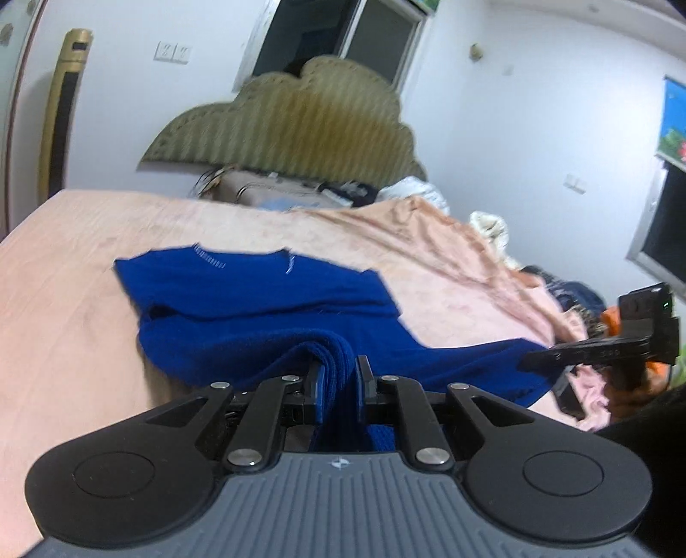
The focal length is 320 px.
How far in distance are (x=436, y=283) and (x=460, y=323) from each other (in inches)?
7.12

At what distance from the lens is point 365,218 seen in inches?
41.14

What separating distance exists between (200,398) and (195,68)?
1662 mm

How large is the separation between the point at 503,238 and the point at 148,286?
4.050ft

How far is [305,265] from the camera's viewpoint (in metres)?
0.633

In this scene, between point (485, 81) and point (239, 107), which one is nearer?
point (239, 107)

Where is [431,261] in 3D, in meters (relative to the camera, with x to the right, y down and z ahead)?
(0.256, -0.067, 0.881)

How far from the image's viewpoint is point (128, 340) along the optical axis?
0.305 meters

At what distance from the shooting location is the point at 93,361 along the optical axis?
25.6 centimetres

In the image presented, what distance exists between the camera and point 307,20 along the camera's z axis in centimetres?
137.2

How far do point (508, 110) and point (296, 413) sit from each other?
2.856 meters

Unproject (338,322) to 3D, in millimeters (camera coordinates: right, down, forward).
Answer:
(-3, 57, 493)

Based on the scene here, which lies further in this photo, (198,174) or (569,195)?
(569,195)

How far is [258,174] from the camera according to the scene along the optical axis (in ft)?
5.438

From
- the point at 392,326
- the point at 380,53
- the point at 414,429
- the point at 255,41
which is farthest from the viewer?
the point at 380,53

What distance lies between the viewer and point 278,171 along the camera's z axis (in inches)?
68.07

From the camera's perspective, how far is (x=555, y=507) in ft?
0.124

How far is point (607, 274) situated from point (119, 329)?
8.158 feet

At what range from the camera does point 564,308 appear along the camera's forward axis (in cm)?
88.4

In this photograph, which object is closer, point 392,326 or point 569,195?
point 392,326

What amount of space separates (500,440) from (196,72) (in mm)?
1708

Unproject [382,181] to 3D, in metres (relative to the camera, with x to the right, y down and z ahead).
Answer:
(0.311, -0.761, 2.257)

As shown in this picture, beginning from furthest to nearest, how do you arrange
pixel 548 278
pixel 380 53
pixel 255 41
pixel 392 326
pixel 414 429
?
pixel 380 53
pixel 255 41
pixel 548 278
pixel 392 326
pixel 414 429
